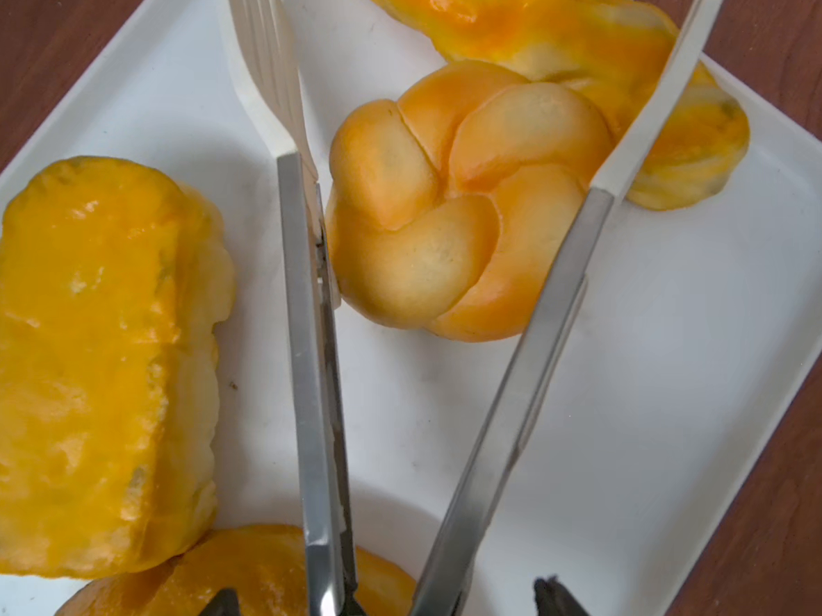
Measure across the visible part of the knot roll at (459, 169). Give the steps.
True size ≈ 8.7 cm
Edges: (385, 324), (508, 69)
Size in the image = sqrt((508 - 385)^2 + (324 - 69)^2) = 283 px
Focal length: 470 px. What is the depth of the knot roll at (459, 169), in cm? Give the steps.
Distance = focal length * true size / size in the image = 470 * 8.7 / 283 = 14.4 cm
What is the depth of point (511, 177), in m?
0.14
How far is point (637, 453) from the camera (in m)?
0.17
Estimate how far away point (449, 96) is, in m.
0.15
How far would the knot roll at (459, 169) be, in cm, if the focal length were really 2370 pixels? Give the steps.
Distance = focal length * true size / size in the image = 2370 * 8.7 / 283 = 72.9 cm
